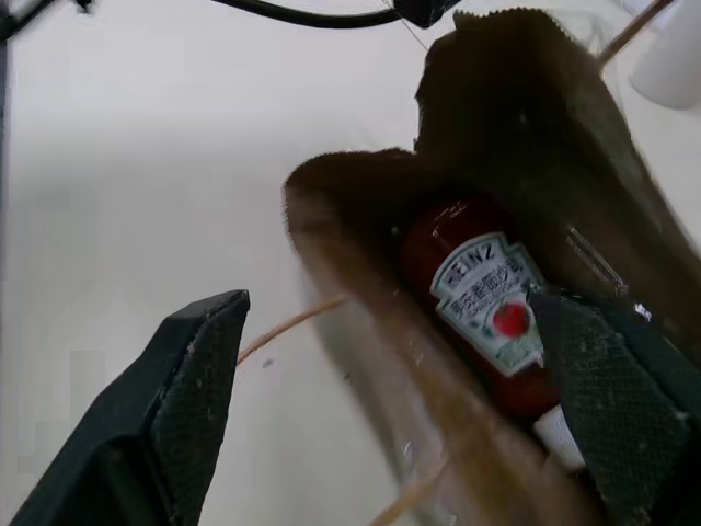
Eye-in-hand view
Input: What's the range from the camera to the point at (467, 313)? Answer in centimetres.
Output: 19.2
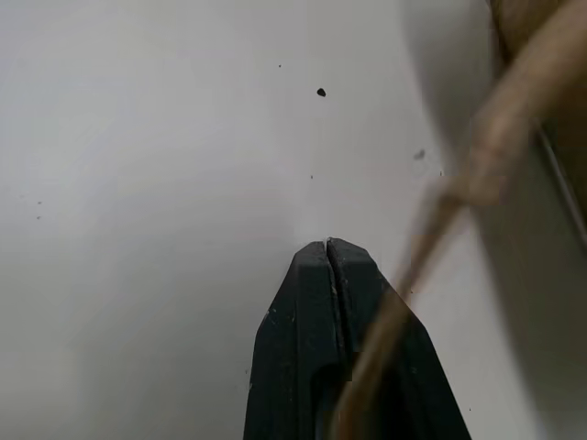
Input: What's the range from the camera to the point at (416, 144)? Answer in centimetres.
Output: 12.2
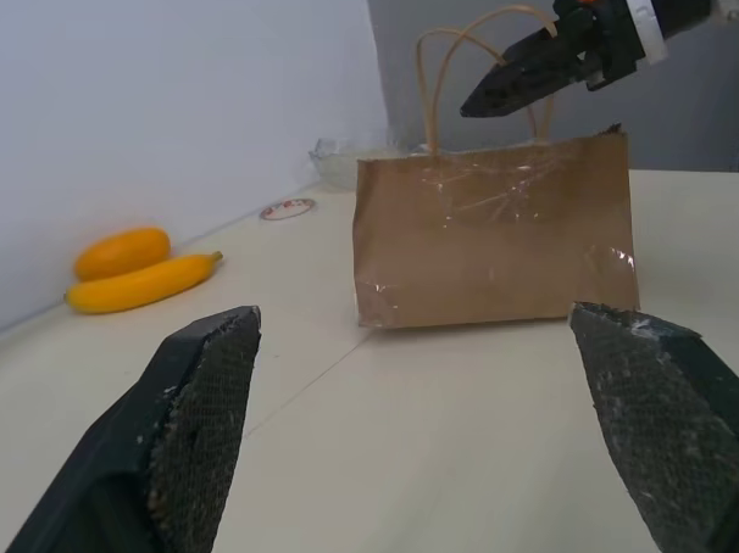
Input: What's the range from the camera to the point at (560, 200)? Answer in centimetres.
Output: 33.4
